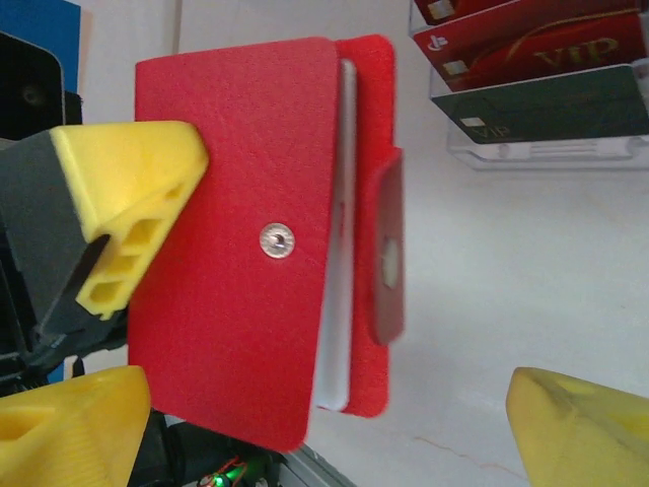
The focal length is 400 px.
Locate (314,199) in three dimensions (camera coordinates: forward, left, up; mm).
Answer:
(99, 2, 11)

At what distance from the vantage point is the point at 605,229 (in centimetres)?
19.0

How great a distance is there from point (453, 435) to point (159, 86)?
24.9 cm

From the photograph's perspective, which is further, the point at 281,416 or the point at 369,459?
the point at 369,459

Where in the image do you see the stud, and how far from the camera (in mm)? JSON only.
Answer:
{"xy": [276, 240], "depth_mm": 103}

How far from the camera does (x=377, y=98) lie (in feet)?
0.338

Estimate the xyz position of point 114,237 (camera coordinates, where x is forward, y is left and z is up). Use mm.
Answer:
(107, 56, 2)

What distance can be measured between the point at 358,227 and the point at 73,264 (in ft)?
0.248

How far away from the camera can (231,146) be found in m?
0.110

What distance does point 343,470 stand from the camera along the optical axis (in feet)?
1.058

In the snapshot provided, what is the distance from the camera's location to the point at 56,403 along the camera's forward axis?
7.2 cm

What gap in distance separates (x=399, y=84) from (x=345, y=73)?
0.206 m

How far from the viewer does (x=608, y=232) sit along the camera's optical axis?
189mm

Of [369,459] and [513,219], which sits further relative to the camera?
[369,459]

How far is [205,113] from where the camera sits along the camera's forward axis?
0.374ft

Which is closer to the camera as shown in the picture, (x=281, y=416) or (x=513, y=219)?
(x=281, y=416)

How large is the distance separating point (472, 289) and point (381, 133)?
16.8 centimetres

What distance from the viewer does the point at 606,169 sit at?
190mm
